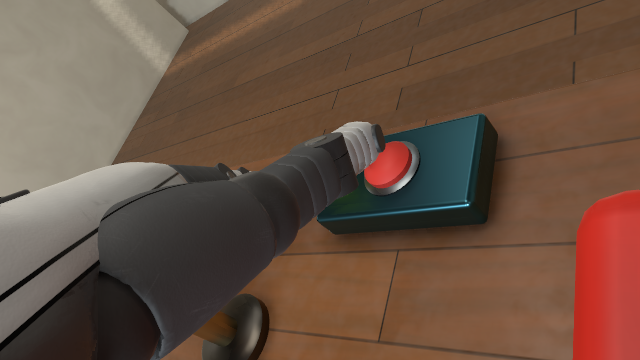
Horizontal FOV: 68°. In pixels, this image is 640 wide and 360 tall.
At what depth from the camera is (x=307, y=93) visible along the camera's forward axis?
9.305 ft

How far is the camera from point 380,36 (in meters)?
2.657

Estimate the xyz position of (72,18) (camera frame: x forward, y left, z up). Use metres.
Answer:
(4.449, 2.310, 1.508)

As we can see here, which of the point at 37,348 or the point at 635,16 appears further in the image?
the point at 635,16

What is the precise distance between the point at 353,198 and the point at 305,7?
10.235 ft

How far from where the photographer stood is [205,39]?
15.753ft

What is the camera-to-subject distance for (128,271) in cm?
8.0

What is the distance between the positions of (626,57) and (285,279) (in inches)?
56.02

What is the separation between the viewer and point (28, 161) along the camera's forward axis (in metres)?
4.019

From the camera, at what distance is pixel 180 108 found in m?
4.146

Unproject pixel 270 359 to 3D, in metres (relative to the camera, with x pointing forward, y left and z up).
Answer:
(0.771, 0.080, -0.290)

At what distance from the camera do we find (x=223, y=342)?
0.807 meters

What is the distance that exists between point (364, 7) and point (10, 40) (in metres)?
3.093

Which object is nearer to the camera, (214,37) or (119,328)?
(119,328)

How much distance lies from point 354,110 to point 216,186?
235.4 centimetres

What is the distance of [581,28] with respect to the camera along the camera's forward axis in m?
1.767

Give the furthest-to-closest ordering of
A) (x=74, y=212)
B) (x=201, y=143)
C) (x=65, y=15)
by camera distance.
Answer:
(x=65, y=15)
(x=201, y=143)
(x=74, y=212)

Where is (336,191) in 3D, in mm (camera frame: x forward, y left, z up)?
(135, -5, -3)

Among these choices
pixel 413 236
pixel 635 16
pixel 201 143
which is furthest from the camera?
pixel 201 143

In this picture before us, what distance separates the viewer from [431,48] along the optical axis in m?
2.293

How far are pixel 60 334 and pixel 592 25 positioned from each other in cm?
205.5

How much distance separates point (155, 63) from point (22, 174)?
1753mm

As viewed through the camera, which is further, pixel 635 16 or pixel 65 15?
pixel 65 15
